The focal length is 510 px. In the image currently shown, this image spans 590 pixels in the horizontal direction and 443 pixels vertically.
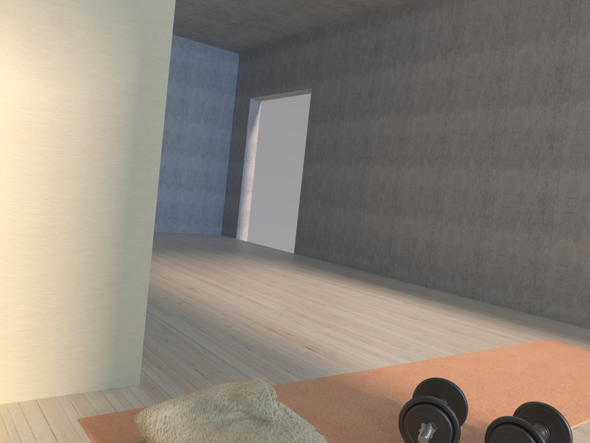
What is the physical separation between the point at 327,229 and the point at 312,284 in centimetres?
172

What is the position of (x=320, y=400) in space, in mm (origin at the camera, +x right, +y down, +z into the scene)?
(89, 634, 1812)

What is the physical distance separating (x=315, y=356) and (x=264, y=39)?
5.52 meters

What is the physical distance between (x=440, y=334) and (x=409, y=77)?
9.65ft

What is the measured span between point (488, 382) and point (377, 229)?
124 inches

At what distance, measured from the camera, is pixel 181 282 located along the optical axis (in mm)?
3707

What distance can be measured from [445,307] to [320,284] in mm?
1024

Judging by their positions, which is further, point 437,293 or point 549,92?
point 437,293

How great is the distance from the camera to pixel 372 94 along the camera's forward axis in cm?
545

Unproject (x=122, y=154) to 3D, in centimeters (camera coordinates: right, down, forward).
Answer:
(-56, -22, 167)

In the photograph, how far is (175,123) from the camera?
23.9 ft

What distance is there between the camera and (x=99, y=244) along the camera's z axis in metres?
1.65

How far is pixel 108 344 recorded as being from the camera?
1705mm

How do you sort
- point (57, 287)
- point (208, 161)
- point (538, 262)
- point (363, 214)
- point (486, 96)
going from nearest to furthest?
point (57, 287) < point (538, 262) < point (486, 96) < point (363, 214) < point (208, 161)

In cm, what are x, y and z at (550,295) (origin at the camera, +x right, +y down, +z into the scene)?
(192, 56, 384)

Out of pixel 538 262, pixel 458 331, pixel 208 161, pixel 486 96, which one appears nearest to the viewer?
pixel 458 331

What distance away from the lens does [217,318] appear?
2803 mm

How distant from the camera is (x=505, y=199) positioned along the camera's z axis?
417cm

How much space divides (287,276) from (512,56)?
8.64ft

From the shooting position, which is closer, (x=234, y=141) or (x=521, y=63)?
(x=521, y=63)

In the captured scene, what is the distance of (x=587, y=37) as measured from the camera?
3731 mm

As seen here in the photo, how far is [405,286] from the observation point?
465 cm

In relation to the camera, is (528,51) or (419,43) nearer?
(528,51)
